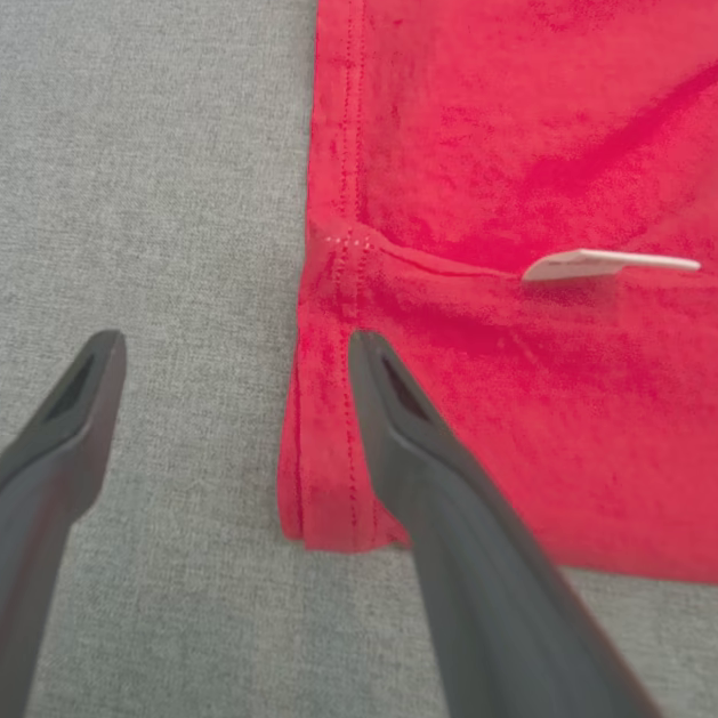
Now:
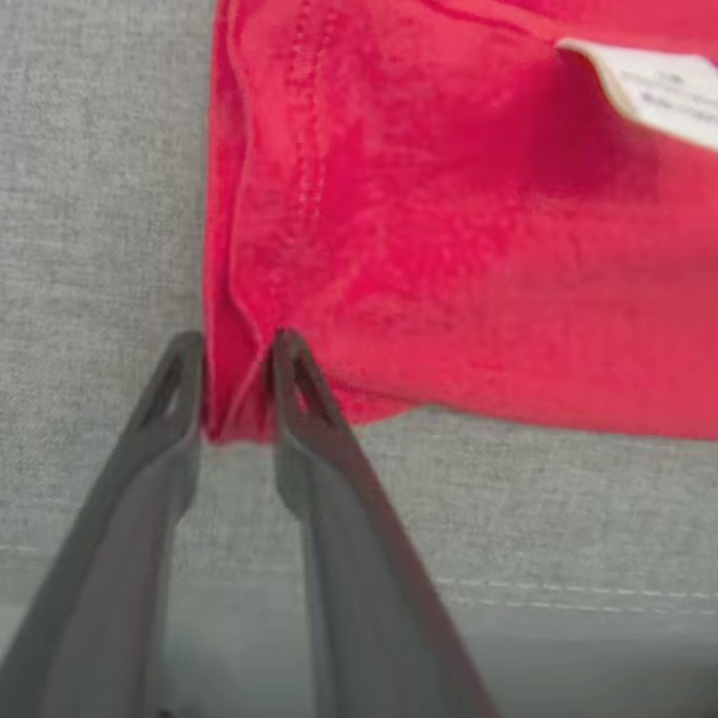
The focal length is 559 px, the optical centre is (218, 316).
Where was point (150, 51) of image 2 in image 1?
[238, 594]
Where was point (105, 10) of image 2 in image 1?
[204, 553]
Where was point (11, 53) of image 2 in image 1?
[126, 583]
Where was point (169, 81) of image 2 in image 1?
[252, 622]
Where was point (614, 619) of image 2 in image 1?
out of view
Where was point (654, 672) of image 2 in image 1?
out of view
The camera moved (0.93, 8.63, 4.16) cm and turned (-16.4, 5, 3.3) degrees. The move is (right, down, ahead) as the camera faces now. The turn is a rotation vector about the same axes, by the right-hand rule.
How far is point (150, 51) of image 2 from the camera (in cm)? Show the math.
Same point in image 1: (238, 594)
Lens distortion: small
Without the rotation = (238, 594) rotated by (16.4, -5, -3.3) degrees = (199, 415)
Parallax in y = 415 - 51 = 364 px
Pixels from centre = 415 - 316 = 99 px
Depth = (focal length · move down - pixels from centre · move ahead) / parallax = (559 · 8.63 - 99 · 4.16) / 364 = (4824.17 - 411.84) / 364 = 4412.33 / 364 = 12.1 cm
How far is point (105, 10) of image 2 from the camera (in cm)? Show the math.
Same point in image 1: (204, 553)
Lens distortion: small
Without the rotation = (204, 553) rotated by (16.4, -5, -3.3) degrees = (166, 383)
Parallax in y = 383 - 10 = 373 px
Pixels from centre = 383 - 316 = 67 px
Depth = (focal length · move down - pixels from centre · move ahead) / parallax = (559 · 8.63 - 67 · 4.16) / 373 = (4824.17 - 278.72) / 373 = 4545.45 / 373 = 12.2 cm
